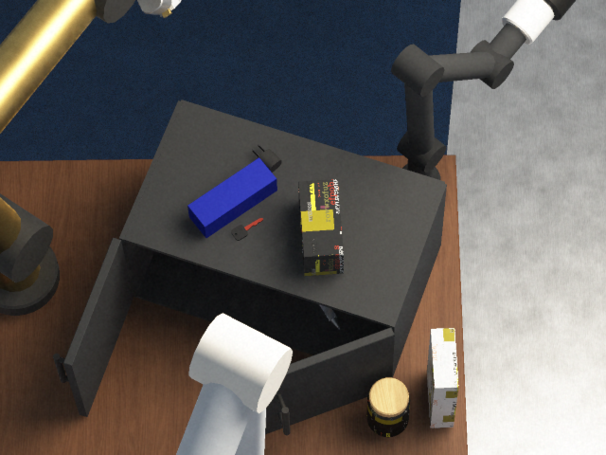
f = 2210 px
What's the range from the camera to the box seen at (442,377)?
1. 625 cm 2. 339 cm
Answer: 2.
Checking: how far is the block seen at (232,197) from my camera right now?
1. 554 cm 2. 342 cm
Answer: 2.
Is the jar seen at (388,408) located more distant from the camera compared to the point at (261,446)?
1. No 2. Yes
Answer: 2.
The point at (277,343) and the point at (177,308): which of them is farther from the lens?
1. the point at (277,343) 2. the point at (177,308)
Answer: 2.
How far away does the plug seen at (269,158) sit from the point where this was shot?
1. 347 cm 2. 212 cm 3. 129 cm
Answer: 1.
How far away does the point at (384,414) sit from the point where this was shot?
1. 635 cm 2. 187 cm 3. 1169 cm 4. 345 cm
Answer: 4.
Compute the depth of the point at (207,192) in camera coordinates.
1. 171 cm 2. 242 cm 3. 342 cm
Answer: 3.
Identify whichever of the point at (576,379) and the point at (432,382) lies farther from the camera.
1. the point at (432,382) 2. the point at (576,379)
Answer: 2.
